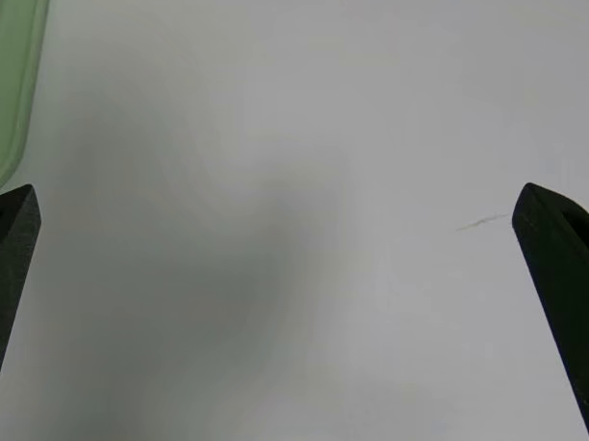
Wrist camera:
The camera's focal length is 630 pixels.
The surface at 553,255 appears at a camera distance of 0.11 metres.
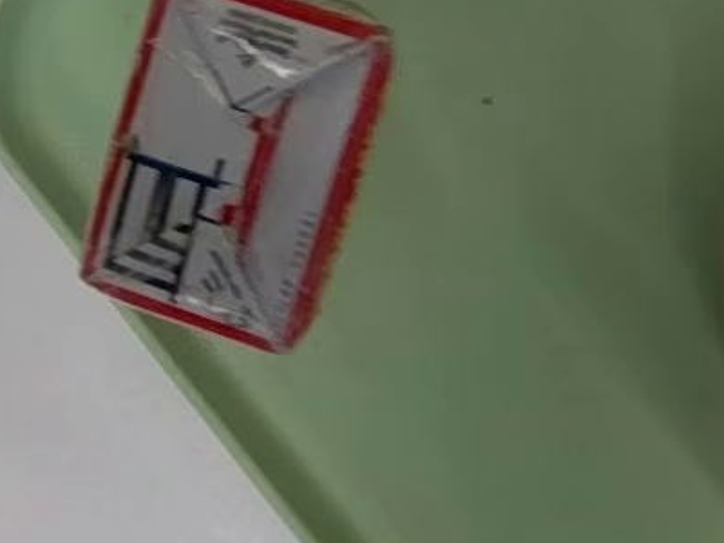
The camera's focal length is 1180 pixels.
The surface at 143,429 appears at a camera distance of 0.26 metres.
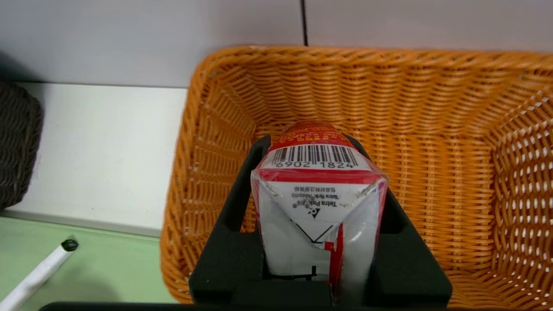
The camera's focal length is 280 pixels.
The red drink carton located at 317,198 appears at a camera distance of 0.06 metres.
